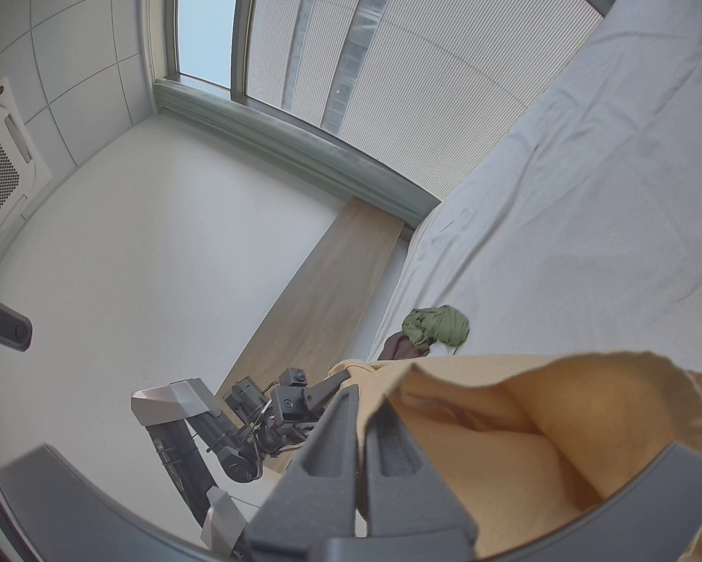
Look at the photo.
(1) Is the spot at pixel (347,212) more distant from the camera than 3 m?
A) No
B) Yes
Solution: A
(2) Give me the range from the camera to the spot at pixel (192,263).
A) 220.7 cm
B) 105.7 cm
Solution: B
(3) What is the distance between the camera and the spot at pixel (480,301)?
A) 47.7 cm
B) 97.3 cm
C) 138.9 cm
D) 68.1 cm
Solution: A
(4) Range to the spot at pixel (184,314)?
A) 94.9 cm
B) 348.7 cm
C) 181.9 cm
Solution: A
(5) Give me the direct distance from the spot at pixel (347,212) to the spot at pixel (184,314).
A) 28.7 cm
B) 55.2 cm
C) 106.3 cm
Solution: C
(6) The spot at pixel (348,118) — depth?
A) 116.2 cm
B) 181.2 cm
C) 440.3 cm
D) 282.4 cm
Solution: A
